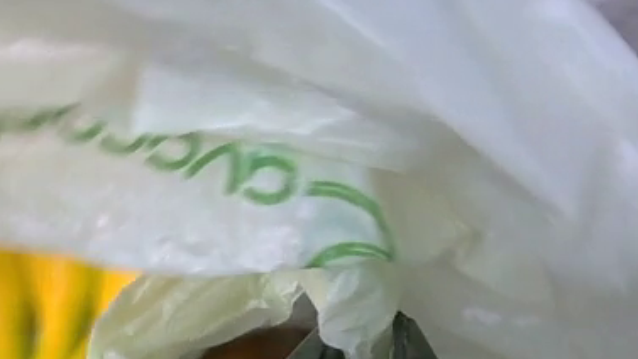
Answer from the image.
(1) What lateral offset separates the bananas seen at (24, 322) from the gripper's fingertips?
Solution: Left: 12.4 centimetres.
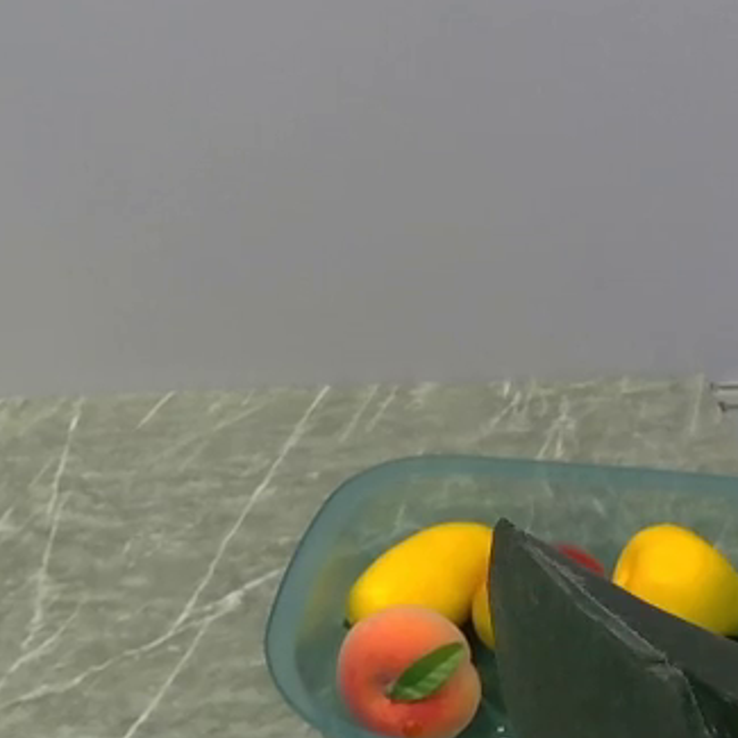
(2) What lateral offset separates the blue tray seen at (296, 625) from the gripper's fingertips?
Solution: Right: 2.4 centimetres.
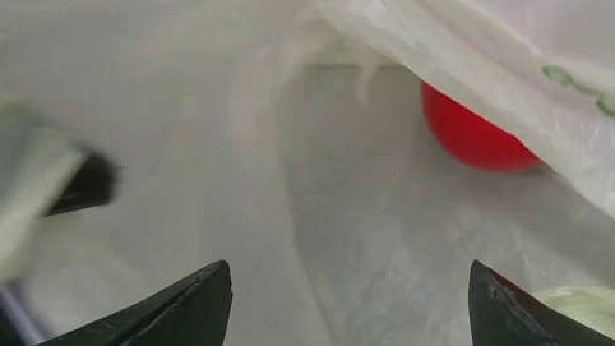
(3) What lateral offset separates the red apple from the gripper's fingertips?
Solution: Right: 5.4 centimetres.
